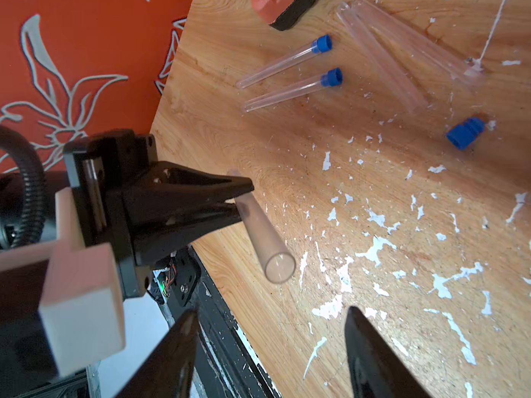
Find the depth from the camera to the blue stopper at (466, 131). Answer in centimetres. 18.8 cm
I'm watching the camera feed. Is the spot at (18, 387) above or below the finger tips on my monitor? Below
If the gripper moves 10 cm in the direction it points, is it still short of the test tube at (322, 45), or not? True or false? True
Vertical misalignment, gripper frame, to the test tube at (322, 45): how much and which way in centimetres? Up 8.3 cm
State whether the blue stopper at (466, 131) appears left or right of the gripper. Right
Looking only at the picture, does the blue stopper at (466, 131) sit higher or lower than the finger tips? Higher
